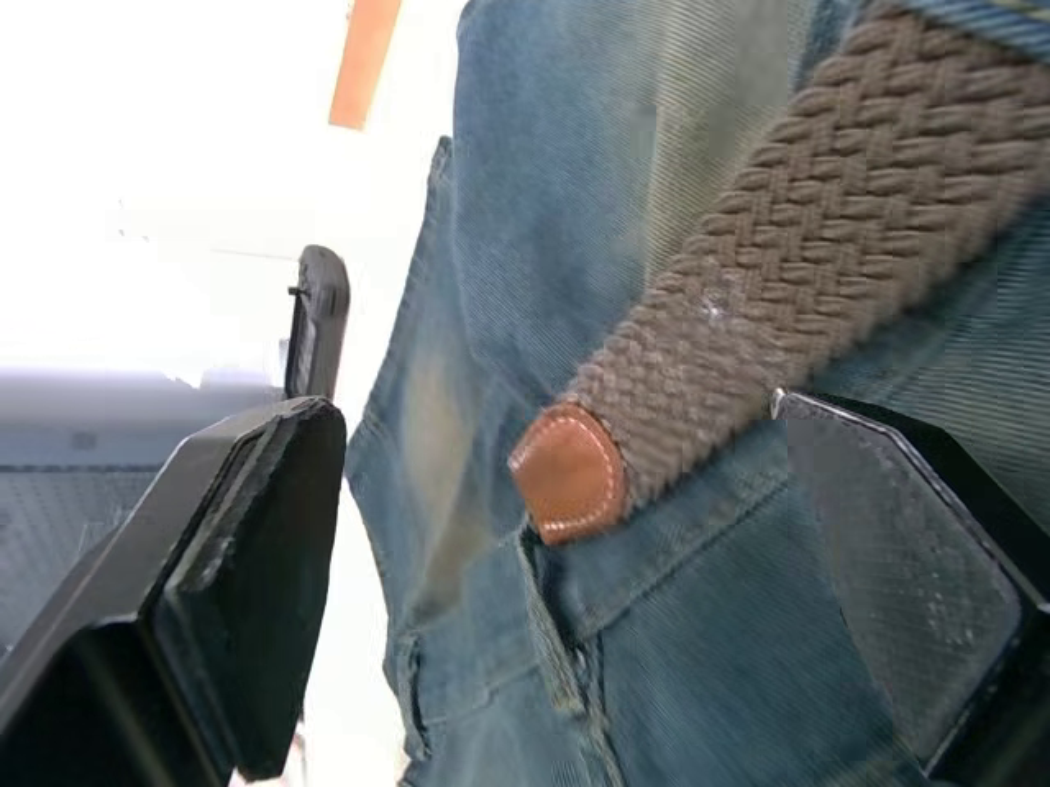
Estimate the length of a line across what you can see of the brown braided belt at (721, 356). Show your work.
Actual span ≈ 12.6 cm
Opposite edges: (551, 541), (1003, 50)
Span in the image = sqrt((1003 - 551)^2 + (541 - 50)^2) = 667 px
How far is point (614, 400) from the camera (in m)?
0.14
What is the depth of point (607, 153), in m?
0.16
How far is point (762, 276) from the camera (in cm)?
10.9
